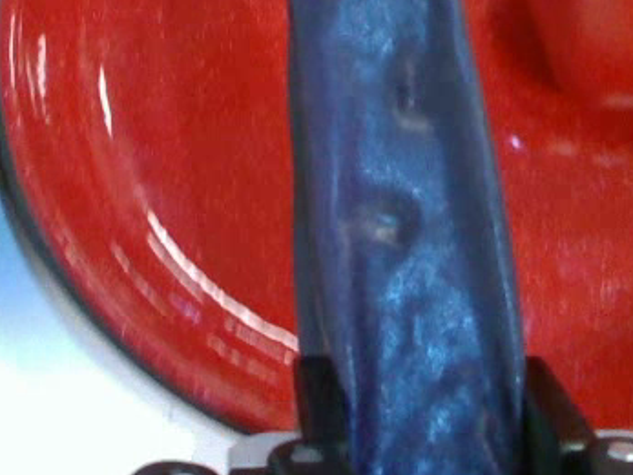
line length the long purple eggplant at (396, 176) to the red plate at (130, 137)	17.0 centimeters
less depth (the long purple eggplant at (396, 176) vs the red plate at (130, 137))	The long purple eggplant
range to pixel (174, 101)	32.9 centimeters
